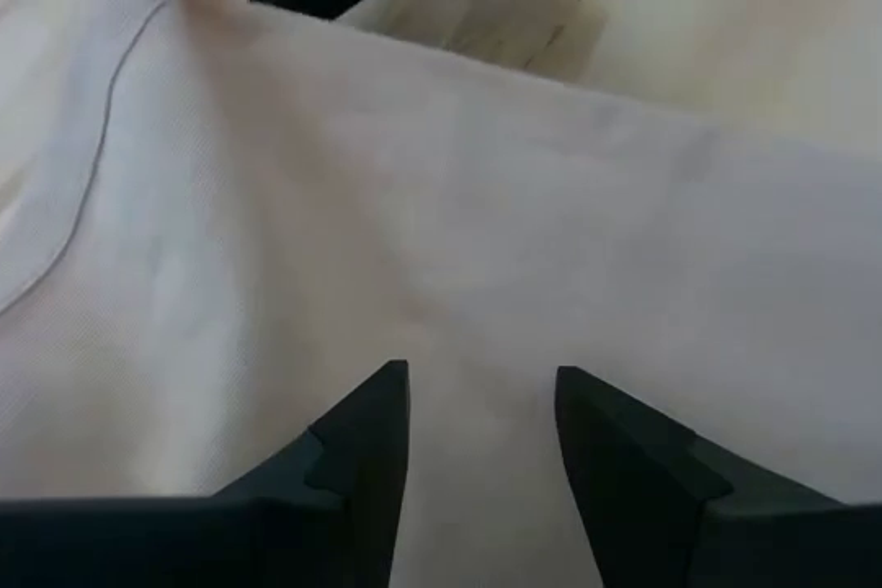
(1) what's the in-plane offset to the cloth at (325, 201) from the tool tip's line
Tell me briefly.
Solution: Shift 0.039 metres to the left and 0.030 metres up.
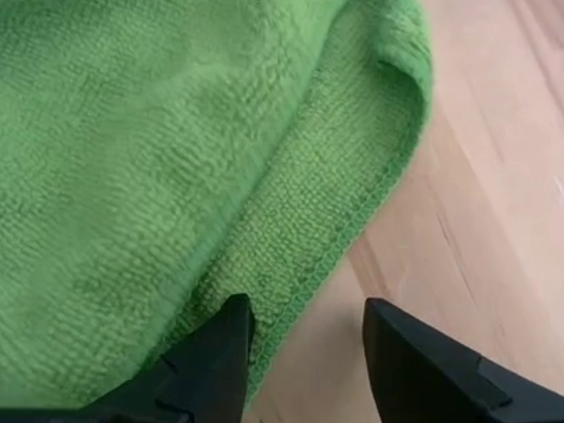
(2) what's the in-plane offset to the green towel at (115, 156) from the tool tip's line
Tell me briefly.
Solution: Shift 0.046 metres to the left and 0.039 metres up.
